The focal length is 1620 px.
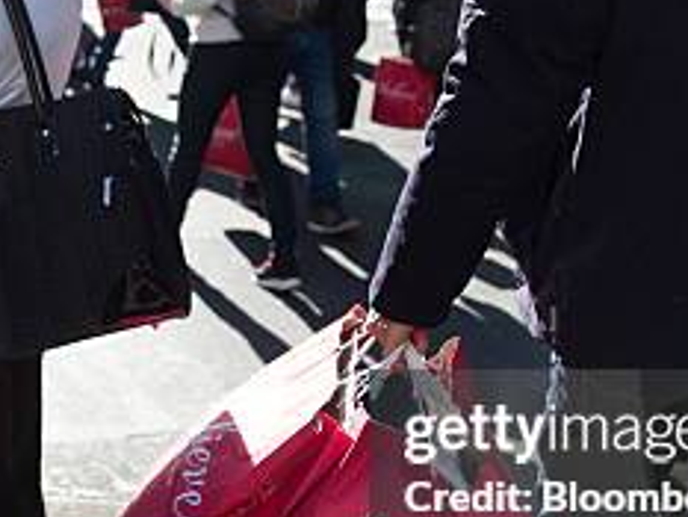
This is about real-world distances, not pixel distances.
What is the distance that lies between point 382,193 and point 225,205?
0.82 meters

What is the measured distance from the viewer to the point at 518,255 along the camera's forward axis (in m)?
2.36

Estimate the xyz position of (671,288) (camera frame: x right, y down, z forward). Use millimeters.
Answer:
(420, 38, 2131)

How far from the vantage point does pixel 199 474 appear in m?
2.40

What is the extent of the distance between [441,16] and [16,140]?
4.40 m

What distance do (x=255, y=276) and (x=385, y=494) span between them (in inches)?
166

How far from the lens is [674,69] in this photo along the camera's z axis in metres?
2.08

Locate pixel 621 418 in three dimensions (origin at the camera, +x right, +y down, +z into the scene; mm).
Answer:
(383, 221, 2289)

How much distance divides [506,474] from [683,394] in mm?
273

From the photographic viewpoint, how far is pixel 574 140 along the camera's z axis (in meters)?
2.20

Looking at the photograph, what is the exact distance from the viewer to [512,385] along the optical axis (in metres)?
5.30

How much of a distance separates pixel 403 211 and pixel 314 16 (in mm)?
4056

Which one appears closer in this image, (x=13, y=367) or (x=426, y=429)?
(x=426, y=429)

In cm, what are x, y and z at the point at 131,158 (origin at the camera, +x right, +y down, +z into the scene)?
(-37, -17, 280)

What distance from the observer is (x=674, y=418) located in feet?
7.49

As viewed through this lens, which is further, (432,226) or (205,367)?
(205,367)

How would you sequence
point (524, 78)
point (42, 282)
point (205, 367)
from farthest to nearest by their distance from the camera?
point (205, 367), point (42, 282), point (524, 78)

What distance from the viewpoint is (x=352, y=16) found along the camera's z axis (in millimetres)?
7612

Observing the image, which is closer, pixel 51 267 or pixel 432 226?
pixel 432 226

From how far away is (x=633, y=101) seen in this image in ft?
6.91

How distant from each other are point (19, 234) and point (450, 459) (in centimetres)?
85

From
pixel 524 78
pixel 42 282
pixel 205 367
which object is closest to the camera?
pixel 524 78

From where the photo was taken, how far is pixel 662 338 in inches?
84.8
